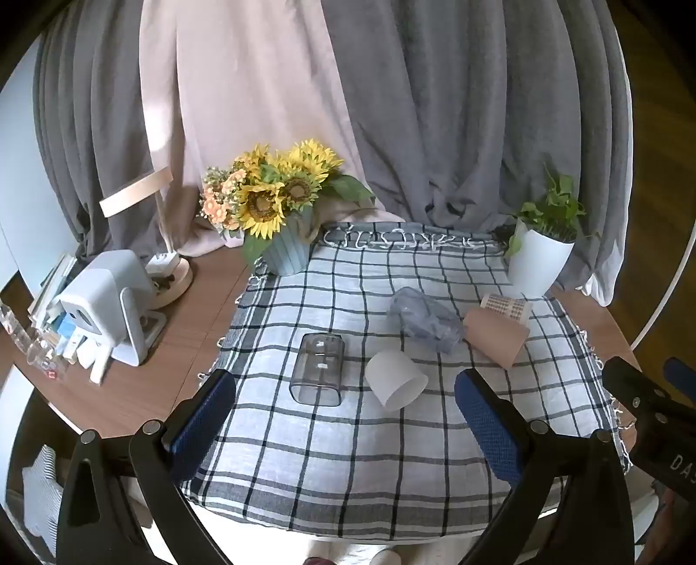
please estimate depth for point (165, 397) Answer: Somewhere near 34.7 cm.
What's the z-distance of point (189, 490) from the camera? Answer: It's roughly 23.5 cm from the lens.
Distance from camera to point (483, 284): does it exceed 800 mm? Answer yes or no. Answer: No.
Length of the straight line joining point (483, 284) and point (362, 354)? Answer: I'd say 31.9 cm.
